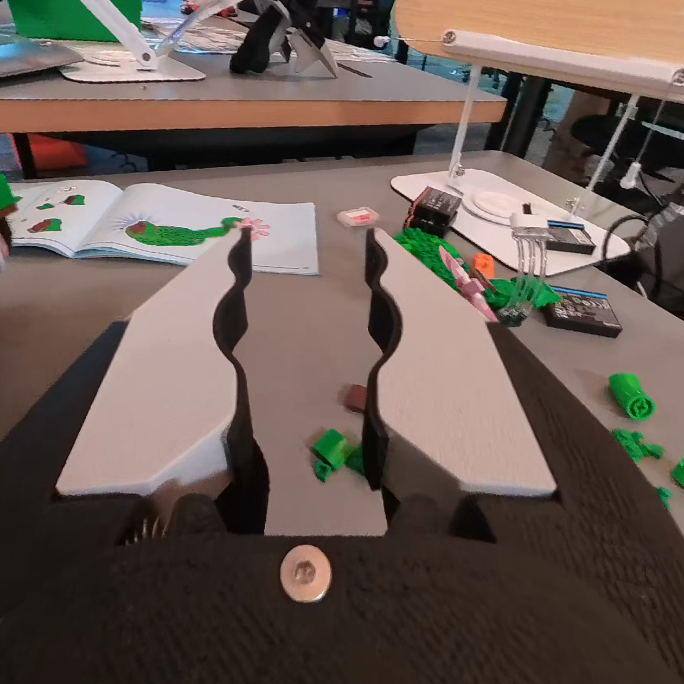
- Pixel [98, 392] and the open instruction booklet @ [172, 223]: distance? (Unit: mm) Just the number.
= 331
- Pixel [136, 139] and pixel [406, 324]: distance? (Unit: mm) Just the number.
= 479
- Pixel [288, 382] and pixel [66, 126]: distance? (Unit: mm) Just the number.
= 360
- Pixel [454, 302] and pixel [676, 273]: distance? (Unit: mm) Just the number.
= 479
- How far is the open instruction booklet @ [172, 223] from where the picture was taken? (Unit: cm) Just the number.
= 36.8
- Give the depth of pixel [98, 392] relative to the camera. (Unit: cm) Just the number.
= 7.7
